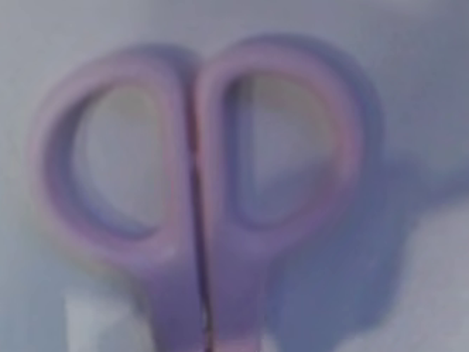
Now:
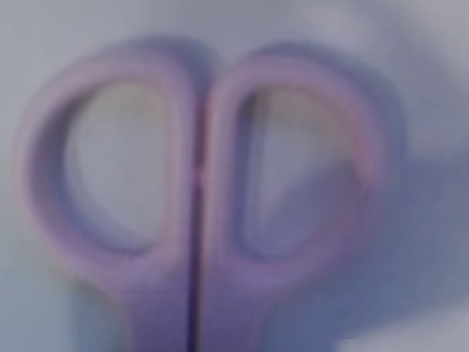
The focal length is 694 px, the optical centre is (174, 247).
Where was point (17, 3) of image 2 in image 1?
out of view
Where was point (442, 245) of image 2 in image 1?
out of view
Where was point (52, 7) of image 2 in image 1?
out of view
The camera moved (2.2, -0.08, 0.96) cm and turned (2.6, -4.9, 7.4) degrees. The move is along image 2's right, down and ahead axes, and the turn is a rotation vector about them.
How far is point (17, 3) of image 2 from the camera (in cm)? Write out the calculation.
Same point in image 1: out of view, so can't triangulate
Estimated depth ~ 9.4 cm
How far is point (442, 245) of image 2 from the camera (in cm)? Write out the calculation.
Same point in image 1: out of view, so can't triangulate
Estimated depth ~ 10.7 cm
